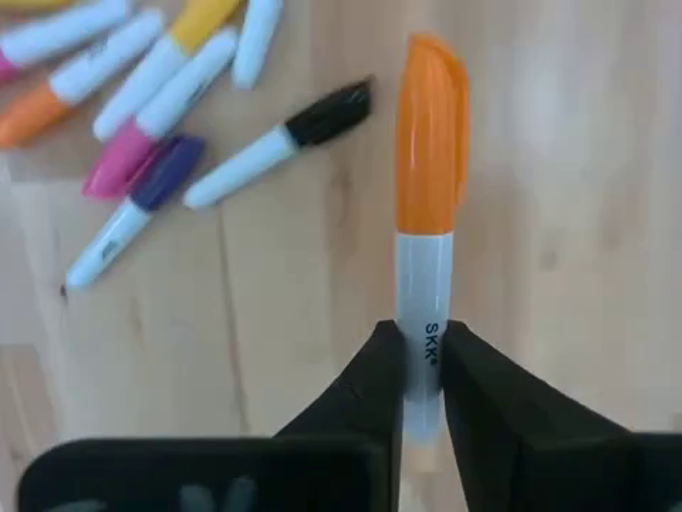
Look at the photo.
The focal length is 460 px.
Query: Give me the depth of the orange cap located at (431, 128). Round it. Don't use digits.
Result: eight centimetres
Query: Depth of the spot at (553, 265) from the viewer? Round it. Don't use digits.
Result: nineteen centimetres
Query: Where along the depth axis is the spot at (324, 309), counting from the camera? Round it. Don't use digits.
Result: twenty centimetres
Query: Is the spot at (651, 206) further back in the scene than the spot at (118, 400)?
Result: no
Query: How far is the orange cap located at (431, 128) away from the spot at (324, 309)? Round it. Don't use digits.
Result: thirteen centimetres
